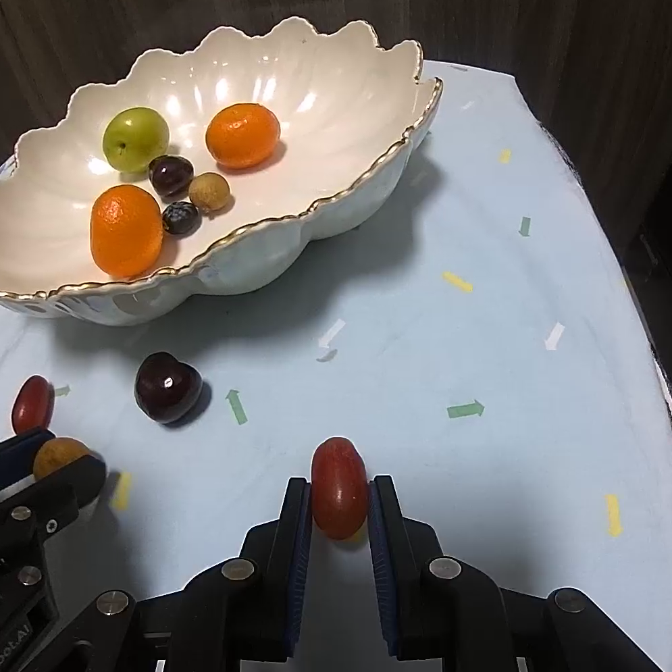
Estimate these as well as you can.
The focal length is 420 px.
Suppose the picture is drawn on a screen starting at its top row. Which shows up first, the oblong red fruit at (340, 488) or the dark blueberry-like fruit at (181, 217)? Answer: the dark blueberry-like fruit
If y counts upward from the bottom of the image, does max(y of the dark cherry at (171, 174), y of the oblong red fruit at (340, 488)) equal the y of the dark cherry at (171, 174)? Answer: yes
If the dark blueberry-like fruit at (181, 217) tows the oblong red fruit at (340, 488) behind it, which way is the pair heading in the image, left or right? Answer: left
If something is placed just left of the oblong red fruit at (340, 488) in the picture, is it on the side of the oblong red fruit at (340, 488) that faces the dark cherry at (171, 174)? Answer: yes
